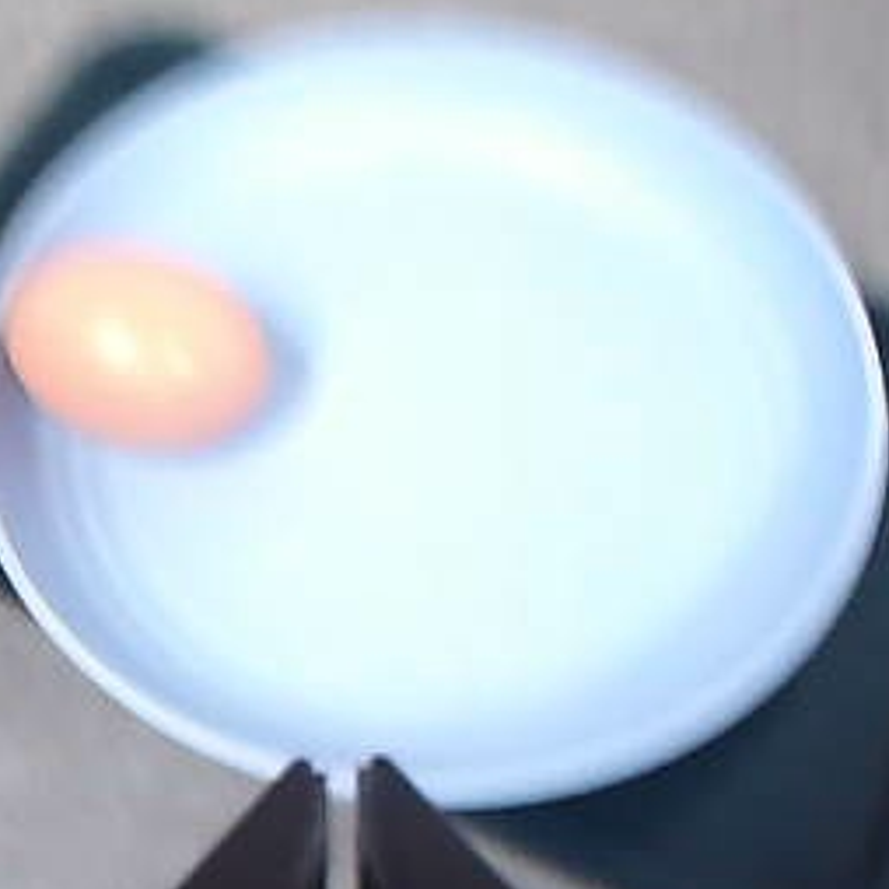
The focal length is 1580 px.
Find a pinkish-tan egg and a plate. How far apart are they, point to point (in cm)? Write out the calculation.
Pinkish-tan egg: pixel (131, 344), depth ≈ 33.9 cm
Plate: pixel (540, 509), depth ≈ 35.5 cm
Difference in the image plane ≈ 9.7 cm
Depth difference = 35.5 - 33.9 = 1.6 cm
Straight-line distance = √(difference in the image plane² + depth difference²) = √(9.7² + 1.6²) = 9.8 cm
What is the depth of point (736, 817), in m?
0.322
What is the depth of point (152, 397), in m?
0.342
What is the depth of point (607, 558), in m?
0.347
